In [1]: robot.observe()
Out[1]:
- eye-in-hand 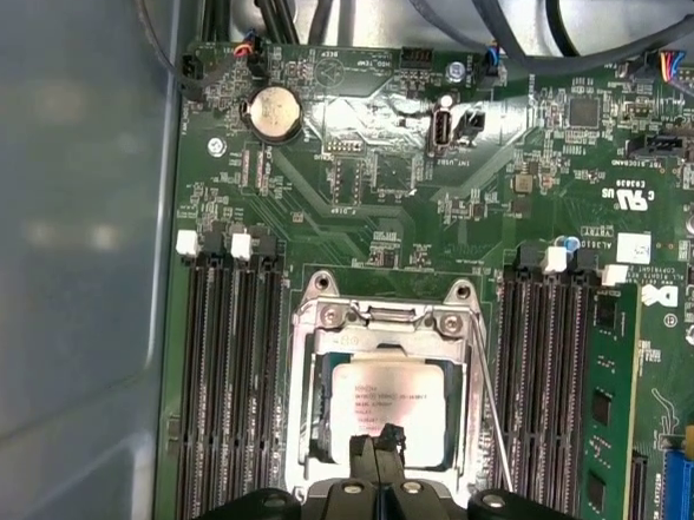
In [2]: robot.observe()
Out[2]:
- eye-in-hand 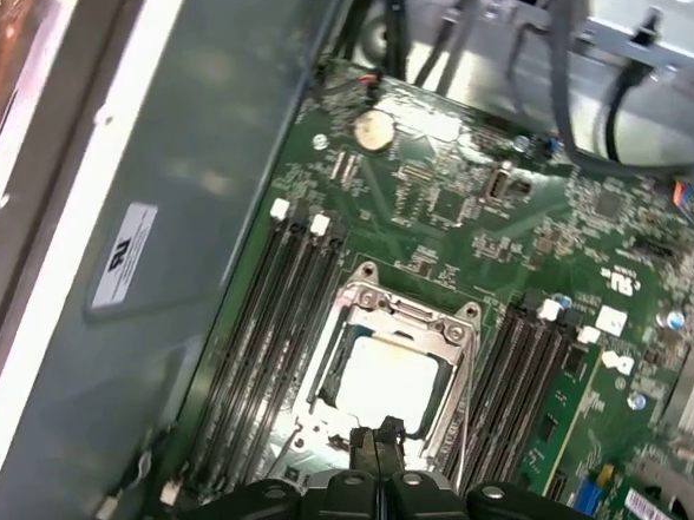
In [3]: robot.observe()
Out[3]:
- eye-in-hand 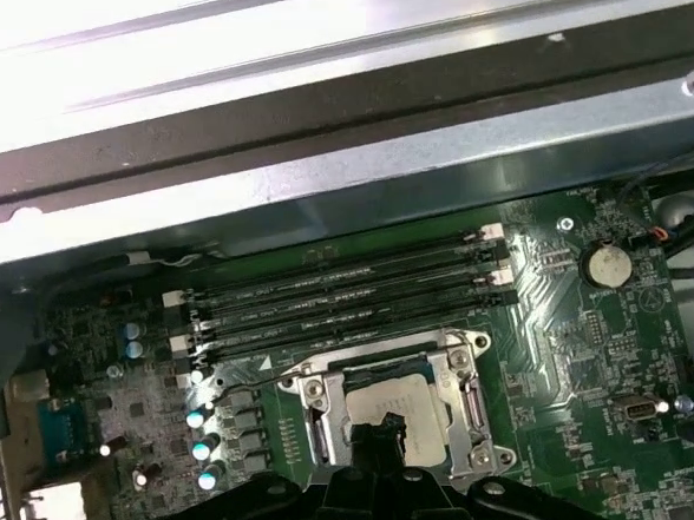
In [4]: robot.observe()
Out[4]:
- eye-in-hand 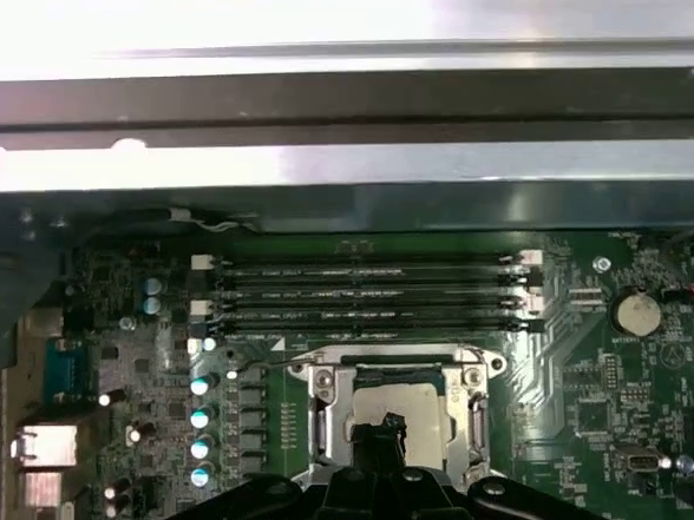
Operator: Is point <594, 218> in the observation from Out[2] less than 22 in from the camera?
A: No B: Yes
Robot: B
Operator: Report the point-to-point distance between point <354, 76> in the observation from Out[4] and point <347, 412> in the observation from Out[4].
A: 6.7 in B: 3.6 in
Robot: A
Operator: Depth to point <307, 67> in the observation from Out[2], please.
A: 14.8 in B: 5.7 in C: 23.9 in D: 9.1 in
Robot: D
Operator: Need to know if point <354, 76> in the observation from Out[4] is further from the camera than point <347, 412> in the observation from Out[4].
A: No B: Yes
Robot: A
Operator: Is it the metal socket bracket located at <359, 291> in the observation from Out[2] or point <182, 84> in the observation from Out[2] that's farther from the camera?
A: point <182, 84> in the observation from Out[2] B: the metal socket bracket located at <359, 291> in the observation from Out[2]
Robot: B
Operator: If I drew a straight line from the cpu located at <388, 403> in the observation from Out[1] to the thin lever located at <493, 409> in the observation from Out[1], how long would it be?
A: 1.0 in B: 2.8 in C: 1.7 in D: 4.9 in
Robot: C
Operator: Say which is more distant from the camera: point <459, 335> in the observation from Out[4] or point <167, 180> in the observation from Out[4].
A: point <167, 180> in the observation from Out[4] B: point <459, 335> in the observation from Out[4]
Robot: B
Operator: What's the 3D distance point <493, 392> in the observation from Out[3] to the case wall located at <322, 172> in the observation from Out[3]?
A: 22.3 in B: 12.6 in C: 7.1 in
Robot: C
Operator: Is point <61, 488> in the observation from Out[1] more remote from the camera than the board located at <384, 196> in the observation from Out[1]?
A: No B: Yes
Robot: A
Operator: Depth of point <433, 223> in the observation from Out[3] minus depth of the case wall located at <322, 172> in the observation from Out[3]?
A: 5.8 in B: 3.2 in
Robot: A
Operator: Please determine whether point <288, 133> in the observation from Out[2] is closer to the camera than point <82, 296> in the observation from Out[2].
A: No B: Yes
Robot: A
